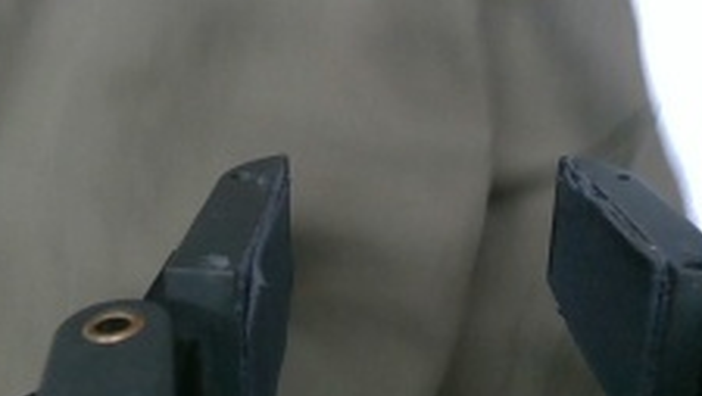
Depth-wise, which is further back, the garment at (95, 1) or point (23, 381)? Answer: garment at (95, 1)
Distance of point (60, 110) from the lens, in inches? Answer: 6.1
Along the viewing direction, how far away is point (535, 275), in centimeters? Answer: 15.6
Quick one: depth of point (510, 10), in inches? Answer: 6.9
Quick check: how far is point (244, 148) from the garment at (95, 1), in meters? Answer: 0.053
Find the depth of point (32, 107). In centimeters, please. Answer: 15.7
